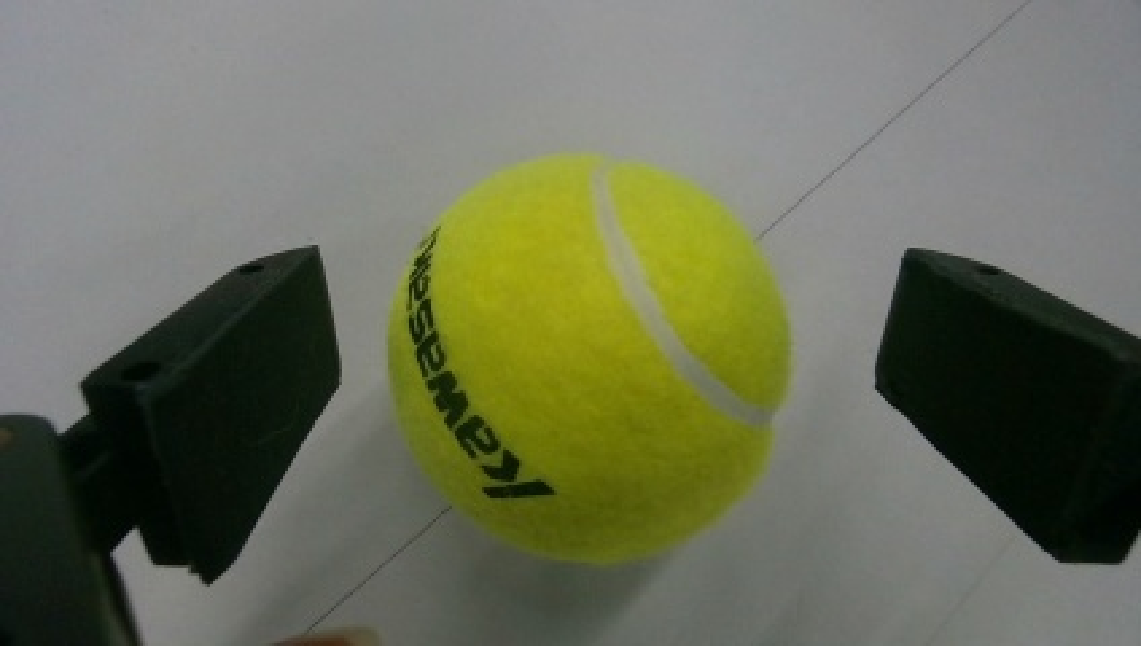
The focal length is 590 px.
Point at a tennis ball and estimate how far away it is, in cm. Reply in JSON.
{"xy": [587, 327], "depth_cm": 7.0}
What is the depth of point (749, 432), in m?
0.08
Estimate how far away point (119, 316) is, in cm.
12.4
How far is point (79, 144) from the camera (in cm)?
13.2
